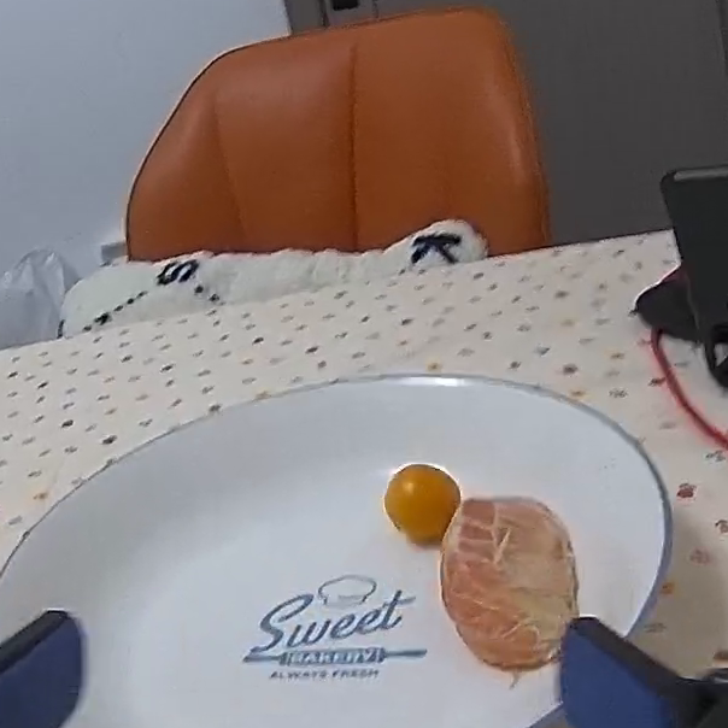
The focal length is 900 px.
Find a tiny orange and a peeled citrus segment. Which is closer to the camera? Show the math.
Tiny orange: at (421, 499), depth ≈ 29.5 cm
Peeled citrus segment: at (508, 575), depth ≈ 25.0 cm
Compare the depths: 25.0 < 29.5
Closer: peeled citrus segment
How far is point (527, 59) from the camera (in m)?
1.631
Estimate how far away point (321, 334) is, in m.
0.520
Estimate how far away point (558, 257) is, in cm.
55.0
